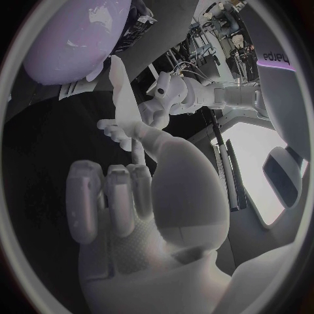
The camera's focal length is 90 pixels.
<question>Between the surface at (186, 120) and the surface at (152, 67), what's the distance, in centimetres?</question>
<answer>roughly 179.0 cm</answer>
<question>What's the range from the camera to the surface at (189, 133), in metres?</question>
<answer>2.876 m or so.</answer>
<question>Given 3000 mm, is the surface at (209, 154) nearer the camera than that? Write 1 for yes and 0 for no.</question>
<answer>1</answer>
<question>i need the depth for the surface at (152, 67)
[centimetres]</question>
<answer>About 134.2 cm from the camera.</answer>
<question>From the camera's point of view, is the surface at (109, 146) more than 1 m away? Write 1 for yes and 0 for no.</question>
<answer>0</answer>
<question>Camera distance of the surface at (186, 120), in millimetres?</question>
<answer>The depth is 2687 mm.</answer>
